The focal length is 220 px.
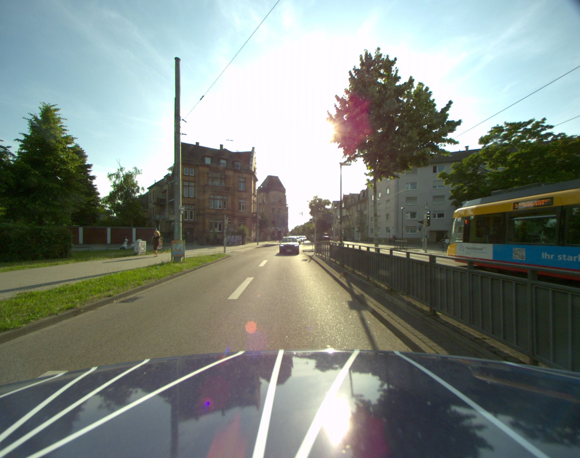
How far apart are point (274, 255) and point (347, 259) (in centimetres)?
1122

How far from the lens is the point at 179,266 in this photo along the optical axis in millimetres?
11314

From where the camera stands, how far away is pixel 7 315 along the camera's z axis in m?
4.17

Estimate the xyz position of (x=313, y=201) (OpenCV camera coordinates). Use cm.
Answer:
(649, -774, 6339)

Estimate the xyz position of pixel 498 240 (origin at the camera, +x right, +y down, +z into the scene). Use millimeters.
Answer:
(8650, 510, 9631)

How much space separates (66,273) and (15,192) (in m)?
15.1

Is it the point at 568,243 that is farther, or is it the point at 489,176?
the point at 489,176

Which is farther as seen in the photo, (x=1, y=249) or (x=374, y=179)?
(x=1, y=249)

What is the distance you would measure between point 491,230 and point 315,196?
5337 cm

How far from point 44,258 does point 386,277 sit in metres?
17.1

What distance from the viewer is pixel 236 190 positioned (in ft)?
128

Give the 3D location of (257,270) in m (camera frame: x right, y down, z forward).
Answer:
(-1.66, 2.07, 10.93)

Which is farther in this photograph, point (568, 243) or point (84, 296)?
point (568, 243)

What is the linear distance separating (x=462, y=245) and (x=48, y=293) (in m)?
15.9

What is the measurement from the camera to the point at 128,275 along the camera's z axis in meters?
8.34

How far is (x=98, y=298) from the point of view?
5657 millimetres

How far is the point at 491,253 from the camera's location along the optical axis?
9.46 m

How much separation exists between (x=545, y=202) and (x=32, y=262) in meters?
22.6

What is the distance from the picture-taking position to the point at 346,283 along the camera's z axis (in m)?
7.14

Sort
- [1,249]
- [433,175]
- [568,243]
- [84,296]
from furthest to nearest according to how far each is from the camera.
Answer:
1. [433,175]
2. [1,249]
3. [568,243]
4. [84,296]

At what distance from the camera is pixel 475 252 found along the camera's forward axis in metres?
10.2

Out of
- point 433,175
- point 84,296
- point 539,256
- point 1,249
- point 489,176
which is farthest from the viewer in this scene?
point 433,175

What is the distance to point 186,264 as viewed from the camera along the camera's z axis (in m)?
12.3
